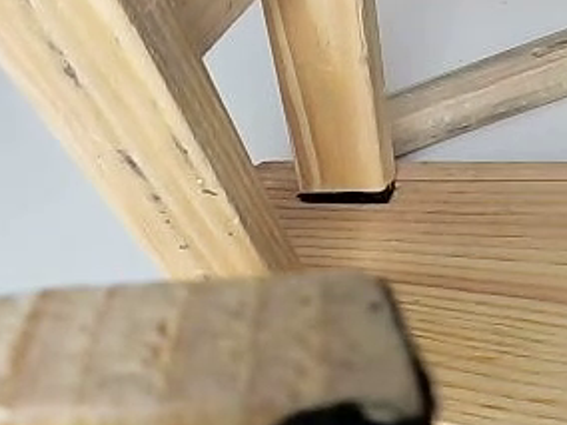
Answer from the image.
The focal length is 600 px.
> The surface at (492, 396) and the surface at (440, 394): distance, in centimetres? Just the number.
1.4
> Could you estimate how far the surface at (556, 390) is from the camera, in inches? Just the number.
7.1
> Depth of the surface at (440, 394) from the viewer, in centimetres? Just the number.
18.1
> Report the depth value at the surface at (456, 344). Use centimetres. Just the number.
19.8
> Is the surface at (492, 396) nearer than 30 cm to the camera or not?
yes
